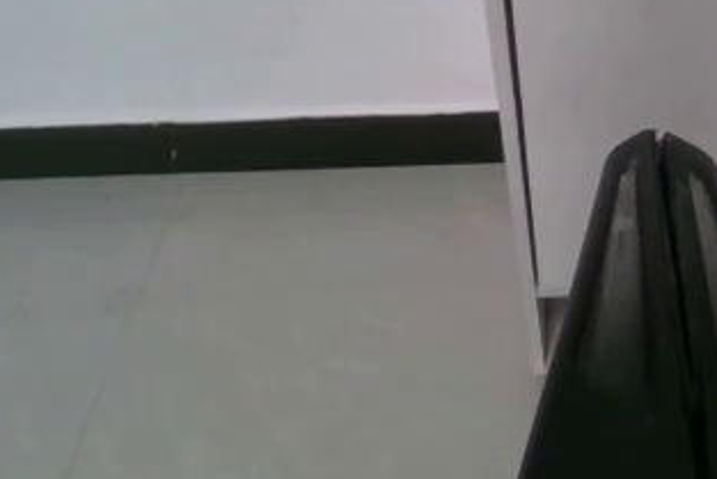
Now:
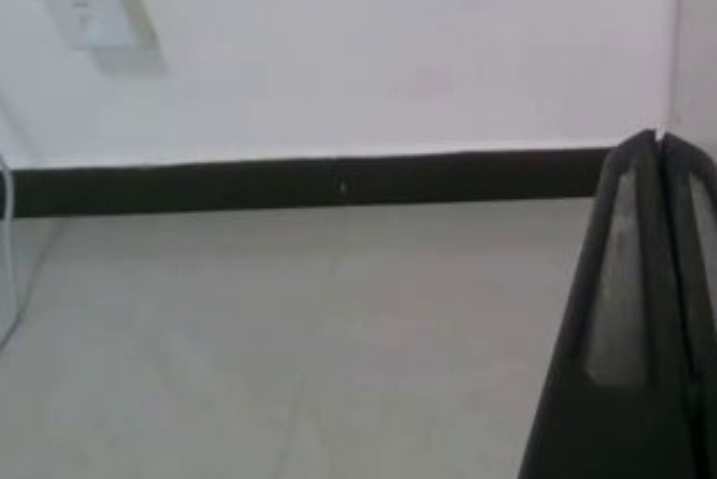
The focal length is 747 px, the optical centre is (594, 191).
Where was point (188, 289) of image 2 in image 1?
out of view
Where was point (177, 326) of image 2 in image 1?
out of view
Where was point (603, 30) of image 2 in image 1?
out of view
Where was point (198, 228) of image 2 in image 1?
[9, 195]
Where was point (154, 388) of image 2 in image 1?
out of view
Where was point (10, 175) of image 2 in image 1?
out of view
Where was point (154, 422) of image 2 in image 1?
out of view
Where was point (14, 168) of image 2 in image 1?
out of view
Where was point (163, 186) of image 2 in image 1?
out of view
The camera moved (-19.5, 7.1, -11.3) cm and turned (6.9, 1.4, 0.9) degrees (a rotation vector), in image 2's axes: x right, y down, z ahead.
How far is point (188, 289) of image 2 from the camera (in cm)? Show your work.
In image 1: out of view, so can't triangulate
Estimated depth ≈ 88.1 cm
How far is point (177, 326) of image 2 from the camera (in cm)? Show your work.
In image 1: out of view, so can't triangulate
Estimated depth ≈ 84.7 cm
